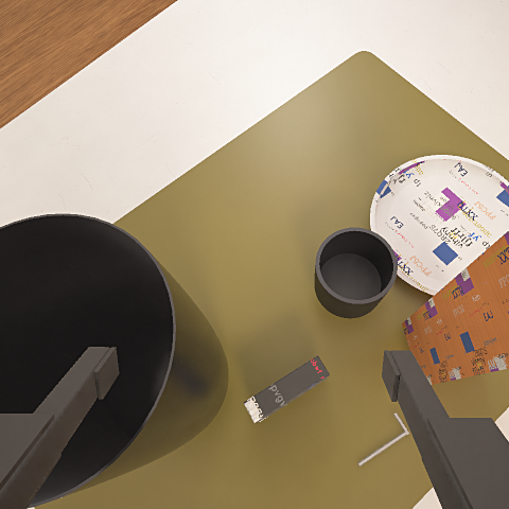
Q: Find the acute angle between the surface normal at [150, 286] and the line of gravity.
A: 87°
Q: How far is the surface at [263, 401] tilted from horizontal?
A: 0°
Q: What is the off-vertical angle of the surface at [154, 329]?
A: 90°
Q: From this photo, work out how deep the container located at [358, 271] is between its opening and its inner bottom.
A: 0.047 metres
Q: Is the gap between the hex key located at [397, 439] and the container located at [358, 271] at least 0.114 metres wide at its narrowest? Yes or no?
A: no
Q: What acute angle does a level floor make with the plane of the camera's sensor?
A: 22°
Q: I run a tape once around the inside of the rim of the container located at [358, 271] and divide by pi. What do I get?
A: 0.056 metres
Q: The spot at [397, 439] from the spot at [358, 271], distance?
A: 0.136 metres
